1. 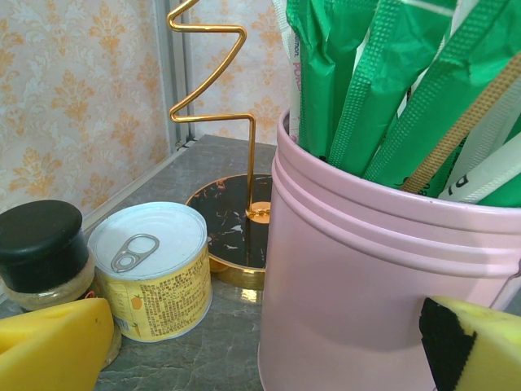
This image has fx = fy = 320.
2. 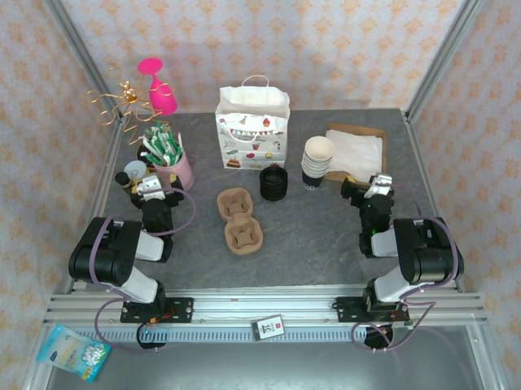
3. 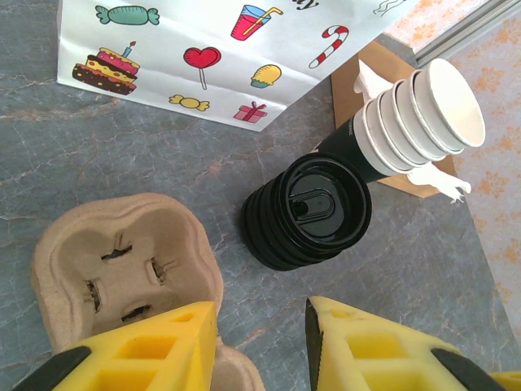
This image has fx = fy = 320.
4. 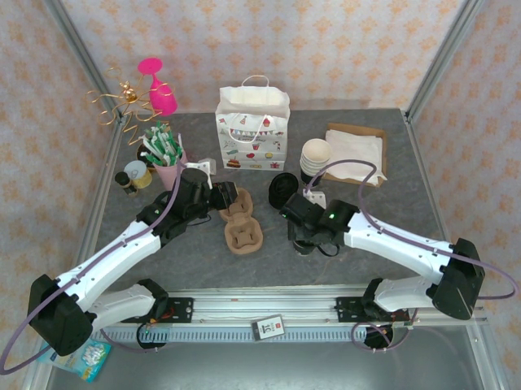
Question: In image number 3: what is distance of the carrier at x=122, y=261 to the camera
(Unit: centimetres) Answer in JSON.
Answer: {"result_cm": 23.5}

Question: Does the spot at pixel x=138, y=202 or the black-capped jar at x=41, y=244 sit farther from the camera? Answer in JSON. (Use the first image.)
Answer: {"result": "spot at pixel x=138, y=202"}

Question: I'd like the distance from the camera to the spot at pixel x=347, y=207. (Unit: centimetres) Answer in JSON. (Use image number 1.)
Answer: {"result_cm": 9.3}

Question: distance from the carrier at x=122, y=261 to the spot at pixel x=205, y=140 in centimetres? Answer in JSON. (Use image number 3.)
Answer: {"result_cm": 15.6}

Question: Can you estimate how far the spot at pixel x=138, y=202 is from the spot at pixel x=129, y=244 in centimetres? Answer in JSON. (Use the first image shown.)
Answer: {"result_cm": 16.4}

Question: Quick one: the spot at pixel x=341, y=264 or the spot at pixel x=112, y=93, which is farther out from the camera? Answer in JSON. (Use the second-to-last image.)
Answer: {"result": "spot at pixel x=341, y=264"}

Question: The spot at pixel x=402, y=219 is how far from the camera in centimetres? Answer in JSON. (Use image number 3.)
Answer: {"result_cm": 49.4}

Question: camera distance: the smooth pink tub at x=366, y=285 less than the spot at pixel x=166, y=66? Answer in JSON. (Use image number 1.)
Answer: {"result": true}

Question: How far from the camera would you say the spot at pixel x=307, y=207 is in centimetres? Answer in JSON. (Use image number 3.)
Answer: {"result_cm": 29.1}

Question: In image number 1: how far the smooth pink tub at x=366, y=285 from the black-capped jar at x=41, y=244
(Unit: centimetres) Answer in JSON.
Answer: {"result_cm": 13.4}

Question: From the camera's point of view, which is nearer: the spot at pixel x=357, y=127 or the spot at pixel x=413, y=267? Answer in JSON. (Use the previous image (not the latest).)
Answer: {"result": "spot at pixel x=357, y=127"}

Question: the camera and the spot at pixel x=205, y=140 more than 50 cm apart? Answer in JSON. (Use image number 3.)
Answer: {"result": false}

